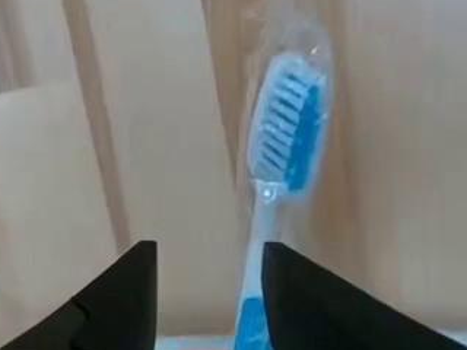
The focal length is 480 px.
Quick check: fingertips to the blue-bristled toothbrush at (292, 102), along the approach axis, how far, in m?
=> 0.034 m
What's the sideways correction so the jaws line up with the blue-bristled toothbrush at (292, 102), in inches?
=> right 1.0 in
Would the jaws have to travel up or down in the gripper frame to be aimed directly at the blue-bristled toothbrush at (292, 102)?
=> up
